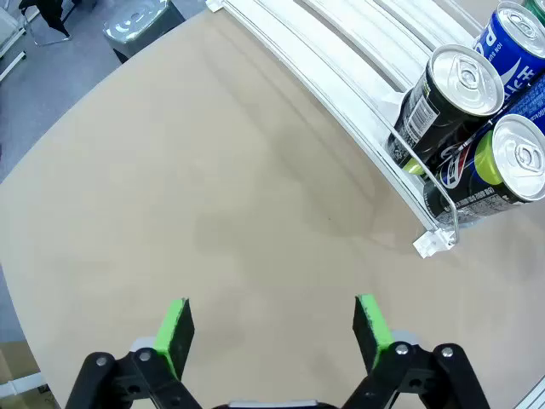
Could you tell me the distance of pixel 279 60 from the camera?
0.975 feet

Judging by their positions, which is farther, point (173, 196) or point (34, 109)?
point (34, 109)

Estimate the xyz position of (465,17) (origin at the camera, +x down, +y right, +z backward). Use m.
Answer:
(-0.243, 0.247, -0.284)

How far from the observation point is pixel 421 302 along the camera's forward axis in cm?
24.0

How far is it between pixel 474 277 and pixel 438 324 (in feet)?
0.183

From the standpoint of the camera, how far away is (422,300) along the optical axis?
24.0cm

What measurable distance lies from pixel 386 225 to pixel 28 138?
199.1 centimetres

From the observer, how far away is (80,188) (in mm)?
301

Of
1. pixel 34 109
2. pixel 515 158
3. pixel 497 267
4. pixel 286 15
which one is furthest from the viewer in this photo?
pixel 34 109

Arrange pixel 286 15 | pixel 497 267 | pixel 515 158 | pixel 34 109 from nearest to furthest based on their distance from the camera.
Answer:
pixel 515 158, pixel 497 267, pixel 286 15, pixel 34 109

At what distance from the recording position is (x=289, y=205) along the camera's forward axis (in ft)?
0.883

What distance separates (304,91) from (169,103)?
0.143 meters

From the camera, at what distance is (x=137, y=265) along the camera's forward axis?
27.6 centimetres

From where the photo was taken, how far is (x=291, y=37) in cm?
29.7

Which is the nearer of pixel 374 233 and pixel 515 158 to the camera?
pixel 515 158

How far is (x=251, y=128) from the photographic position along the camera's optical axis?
28.7cm

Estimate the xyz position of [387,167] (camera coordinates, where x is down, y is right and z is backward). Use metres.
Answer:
(-0.034, 0.100, -0.254)

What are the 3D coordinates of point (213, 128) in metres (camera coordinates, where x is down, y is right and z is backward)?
(-0.078, -0.059, -0.292)

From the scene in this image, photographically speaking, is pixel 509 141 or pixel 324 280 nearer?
pixel 509 141

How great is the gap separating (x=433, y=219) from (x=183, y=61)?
0.306 meters

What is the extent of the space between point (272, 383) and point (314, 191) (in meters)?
0.177

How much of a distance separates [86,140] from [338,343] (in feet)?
1.142

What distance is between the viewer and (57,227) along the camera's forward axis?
0.296m
